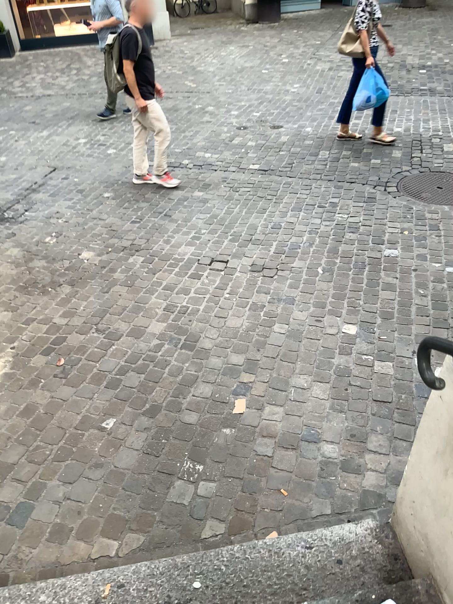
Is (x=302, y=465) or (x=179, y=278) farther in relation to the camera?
(x=179, y=278)

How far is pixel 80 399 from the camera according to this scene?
8.53ft

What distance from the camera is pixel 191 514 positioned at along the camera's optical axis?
2.04 meters

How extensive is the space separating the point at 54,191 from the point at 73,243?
1.20m

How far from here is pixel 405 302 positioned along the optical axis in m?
3.17

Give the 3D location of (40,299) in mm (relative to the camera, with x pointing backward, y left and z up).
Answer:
(-3402, 1256, -28)

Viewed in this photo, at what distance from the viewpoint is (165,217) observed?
4.39 metres

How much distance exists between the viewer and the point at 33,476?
221 centimetres

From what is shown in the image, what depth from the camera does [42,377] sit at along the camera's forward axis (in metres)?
2.75

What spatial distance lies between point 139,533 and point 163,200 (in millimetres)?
3273

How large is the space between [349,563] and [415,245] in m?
2.63

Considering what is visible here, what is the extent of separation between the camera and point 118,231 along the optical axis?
4199mm

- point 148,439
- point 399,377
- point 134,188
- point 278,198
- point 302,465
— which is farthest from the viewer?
point 134,188

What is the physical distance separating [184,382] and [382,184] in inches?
125

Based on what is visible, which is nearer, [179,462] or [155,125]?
[179,462]

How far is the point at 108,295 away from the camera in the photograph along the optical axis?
3410 mm

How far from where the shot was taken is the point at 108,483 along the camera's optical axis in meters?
2.18

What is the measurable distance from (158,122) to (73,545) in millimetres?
3754

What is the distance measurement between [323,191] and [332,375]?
252cm

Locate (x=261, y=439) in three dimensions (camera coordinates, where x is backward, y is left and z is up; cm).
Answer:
(-234, -17, -67)

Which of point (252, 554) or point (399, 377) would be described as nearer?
point (252, 554)

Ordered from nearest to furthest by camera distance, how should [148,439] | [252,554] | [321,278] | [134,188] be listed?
1. [252,554]
2. [148,439]
3. [321,278]
4. [134,188]

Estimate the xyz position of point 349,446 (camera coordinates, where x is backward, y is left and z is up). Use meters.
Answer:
(-2.29, -0.56, -0.68)
